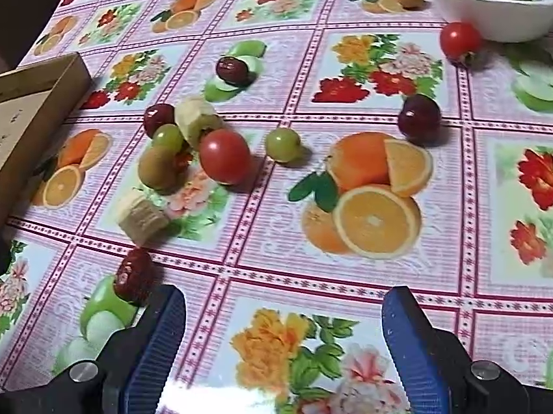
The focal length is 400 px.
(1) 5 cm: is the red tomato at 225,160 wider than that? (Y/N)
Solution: N
